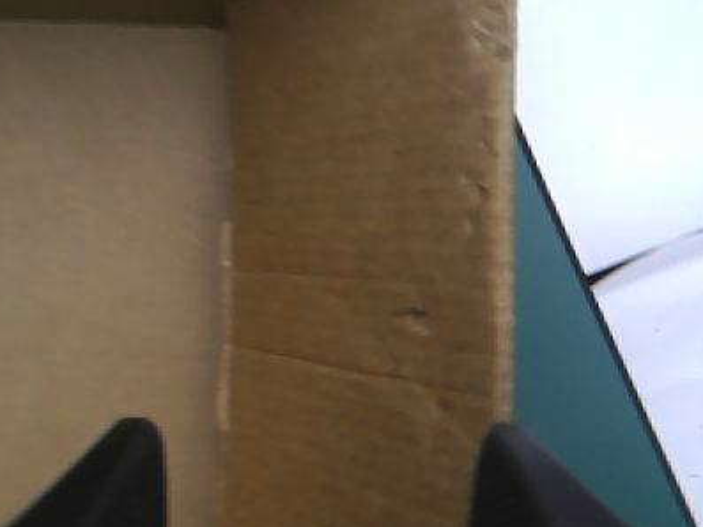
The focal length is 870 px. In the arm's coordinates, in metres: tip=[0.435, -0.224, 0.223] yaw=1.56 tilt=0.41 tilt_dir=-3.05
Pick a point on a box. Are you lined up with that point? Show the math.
Box: at (6, 91)
Going straight down, the gripper lands at: (332, 373)
Gap right in the image ≈ -0.107 m
Gap up in the image ≈ 0.090 m
Image right, in the arm's axes = (cos(yaw), sin(yaw)) = (cos(1.56), sin(1.56)) = (0.011, 1.000)
Image up, in the arm's axes = (-sin(yaw), cos(yaw)) = (-1.000, 0.011)
Move = gap right × image right + gap up × image up = -0.107 × (0.011, 1.000) + 0.090 × (-1.000, 0.011) = (-0.091, -0.106) m
Goal = tip + move = (0.435, -0.224) + (-0.091, -0.106) = (0.344, -0.330) m
Distance to move = √((-0.091)² + (-0.106)²) = 0.140 m
Lined up (within 0.02 m)? 0.140 ≥ 0.02, so no
